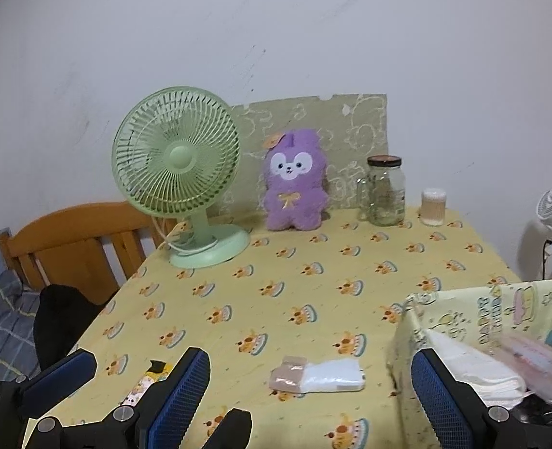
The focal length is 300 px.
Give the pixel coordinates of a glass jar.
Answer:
[385,191]

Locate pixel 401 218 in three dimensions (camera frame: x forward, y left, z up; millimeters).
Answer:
(599, -266, 18)

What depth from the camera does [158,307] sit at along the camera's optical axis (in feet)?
1.445

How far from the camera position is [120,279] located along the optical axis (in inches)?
35.05

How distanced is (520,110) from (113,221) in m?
1.164

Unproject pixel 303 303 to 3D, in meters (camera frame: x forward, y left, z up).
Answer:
(0.396, -0.037, -0.108)

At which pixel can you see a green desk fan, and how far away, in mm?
(182, 172), 444 mm

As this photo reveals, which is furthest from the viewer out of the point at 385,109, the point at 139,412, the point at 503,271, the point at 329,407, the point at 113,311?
the point at 385,109

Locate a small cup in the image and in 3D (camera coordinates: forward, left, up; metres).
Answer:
(433, 206), at (0.564, -0.327, 0.048)

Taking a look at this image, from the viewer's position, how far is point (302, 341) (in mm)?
327

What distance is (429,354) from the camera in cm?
9.3

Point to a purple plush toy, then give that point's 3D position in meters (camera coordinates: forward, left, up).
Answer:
[296,181], at (0.612, -0.040, 0.088)

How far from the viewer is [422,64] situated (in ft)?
1.856

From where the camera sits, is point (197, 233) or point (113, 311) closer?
point (113, 311)

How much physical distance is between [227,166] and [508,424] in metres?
0.500

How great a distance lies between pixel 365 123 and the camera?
64.4 cm

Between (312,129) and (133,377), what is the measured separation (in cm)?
60.4

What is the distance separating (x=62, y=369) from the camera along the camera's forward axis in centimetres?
11.2

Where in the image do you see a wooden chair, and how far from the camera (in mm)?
[71, 244], 843 mm

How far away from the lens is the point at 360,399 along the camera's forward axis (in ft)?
0.777

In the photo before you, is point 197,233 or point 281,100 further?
point 281,100

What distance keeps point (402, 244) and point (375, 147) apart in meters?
0.266
